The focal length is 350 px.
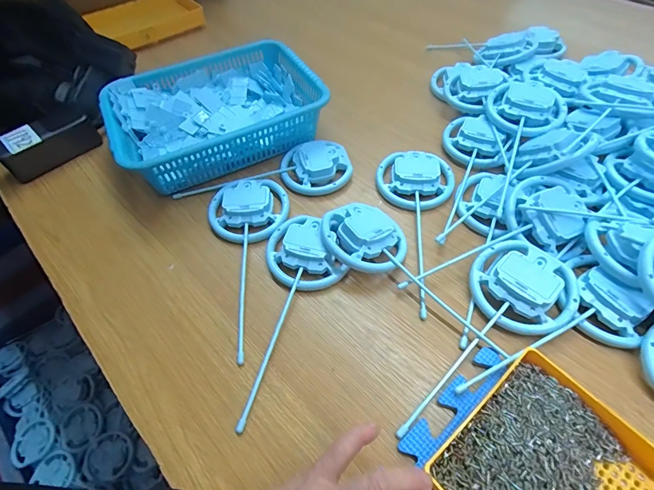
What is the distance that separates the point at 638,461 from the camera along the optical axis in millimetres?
281

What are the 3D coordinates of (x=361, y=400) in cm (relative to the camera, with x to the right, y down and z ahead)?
(3.2, 14.8, 33.3)

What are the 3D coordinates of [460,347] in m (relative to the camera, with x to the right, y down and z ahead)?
(0.136, 0.104, 0.355)

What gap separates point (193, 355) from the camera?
0.368m

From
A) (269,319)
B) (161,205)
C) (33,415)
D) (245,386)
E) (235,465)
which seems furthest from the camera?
(33,415)

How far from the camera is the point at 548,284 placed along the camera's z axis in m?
0.353

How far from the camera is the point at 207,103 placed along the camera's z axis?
0.545 m

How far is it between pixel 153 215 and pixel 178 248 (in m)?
0.074

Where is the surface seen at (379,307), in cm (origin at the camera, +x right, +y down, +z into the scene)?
(5.8, 7.0, 39.2)

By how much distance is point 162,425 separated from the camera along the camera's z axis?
330mm

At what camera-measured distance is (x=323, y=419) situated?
1.072ft

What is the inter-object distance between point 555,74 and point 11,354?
153.7 centimetres

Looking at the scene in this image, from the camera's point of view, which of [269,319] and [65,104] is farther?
[65,104]

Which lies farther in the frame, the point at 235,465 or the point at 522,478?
the point at 235,465

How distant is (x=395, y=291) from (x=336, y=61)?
50.9 cm

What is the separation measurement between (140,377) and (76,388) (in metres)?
0.748

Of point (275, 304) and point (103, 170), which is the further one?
point (103, 170)

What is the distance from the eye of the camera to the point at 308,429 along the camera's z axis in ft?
1.058

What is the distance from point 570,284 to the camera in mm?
368

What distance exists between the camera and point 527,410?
288 millimetres

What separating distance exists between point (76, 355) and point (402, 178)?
1.027 m

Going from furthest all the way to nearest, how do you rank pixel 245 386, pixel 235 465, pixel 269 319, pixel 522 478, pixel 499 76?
1. pixel 499 76
2. pixel 269 319
3. pixel 245 386
4. pixel 235 465
5. pixel 522 478

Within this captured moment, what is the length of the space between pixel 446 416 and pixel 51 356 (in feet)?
3.921
